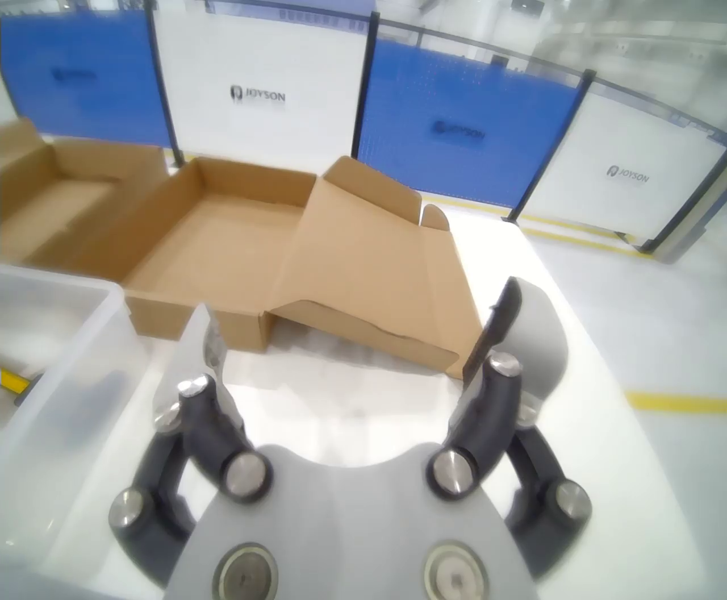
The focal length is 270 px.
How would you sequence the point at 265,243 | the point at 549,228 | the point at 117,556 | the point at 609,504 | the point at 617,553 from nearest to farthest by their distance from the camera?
1. the point at 117,556
2. the point at 617,553
3. the point at 609,504
4. the point at 265,243
5. the point at 549,228

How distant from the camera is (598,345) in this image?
1598mm

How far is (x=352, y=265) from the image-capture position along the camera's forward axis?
34.6cm

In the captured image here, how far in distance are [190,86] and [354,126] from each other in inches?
47.74

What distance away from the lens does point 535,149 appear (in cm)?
206.4

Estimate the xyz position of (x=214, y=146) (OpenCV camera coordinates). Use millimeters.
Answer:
(-1141, -1166, 2170)

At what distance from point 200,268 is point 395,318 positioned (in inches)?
10.57

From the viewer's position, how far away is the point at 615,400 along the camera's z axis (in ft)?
1.037

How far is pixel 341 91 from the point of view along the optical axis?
1875mm

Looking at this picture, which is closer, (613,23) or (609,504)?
(609,504)

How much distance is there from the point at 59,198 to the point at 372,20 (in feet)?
6.625

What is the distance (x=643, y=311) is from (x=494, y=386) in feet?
9.251

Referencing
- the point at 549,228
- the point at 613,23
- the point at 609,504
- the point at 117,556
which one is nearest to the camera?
the point at 117,556

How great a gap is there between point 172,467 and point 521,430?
0.100 meters

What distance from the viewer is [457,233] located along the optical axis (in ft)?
1.758

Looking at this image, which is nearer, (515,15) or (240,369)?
(240,369)

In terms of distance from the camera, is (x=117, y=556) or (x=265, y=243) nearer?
(x=117, y=556)

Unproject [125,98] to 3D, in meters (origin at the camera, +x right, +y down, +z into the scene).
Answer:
(-1.746, -1.458, 1.934)

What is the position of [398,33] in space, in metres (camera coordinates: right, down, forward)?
(0.281, -1.635, 1.648)

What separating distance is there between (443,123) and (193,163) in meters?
2.047

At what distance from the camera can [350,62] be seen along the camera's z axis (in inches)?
69.26

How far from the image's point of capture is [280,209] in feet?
1.629

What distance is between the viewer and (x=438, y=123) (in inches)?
77.67
